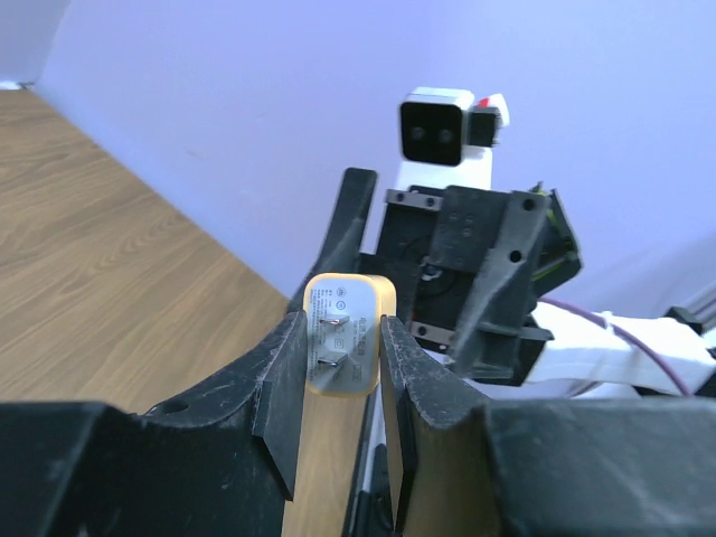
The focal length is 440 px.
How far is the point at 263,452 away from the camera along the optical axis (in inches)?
3.25

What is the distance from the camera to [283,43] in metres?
0.630

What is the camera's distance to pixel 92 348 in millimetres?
438

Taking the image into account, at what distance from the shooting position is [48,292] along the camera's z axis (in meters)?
0.449

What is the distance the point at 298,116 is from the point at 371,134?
0.117 meters

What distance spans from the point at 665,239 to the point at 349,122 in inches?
20.23

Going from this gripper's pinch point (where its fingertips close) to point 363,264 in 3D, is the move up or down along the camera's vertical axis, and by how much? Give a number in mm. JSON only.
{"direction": "up", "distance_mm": 23}

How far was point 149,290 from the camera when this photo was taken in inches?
21.57

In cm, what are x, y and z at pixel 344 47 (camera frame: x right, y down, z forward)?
(-2.4, -32.5, 62.2)

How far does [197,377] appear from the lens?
50.4 centimetres

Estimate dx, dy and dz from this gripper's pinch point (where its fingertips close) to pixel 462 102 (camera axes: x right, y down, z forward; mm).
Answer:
(68, -122, 117)

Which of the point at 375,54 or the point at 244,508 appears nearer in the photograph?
the point at 244,508

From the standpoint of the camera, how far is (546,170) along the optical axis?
25.38 inches

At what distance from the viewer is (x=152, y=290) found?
21.75 inches

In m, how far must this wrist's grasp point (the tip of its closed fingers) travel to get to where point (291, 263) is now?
0.630

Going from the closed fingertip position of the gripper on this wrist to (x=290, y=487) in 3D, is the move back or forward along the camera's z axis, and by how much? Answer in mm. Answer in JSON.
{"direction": "back", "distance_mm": 39}

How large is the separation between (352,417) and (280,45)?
557 millimetres

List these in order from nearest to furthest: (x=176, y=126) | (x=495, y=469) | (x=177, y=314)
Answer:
(x=495, y=469) → (x=177, y=314) → (x=176, y=126)

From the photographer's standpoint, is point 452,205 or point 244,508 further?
point 452,205

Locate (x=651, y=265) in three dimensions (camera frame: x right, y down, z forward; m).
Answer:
(0.456, -0.014, 0.680)

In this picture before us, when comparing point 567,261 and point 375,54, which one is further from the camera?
point 375,54

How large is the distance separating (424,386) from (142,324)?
49.7cm

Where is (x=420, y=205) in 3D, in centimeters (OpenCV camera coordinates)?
(3.7, -4.4, 27.9)

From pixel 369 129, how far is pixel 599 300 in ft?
1.516

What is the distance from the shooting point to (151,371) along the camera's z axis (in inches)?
18.40

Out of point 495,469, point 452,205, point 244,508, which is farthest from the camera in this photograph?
point 452,205

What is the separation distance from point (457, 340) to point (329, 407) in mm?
476
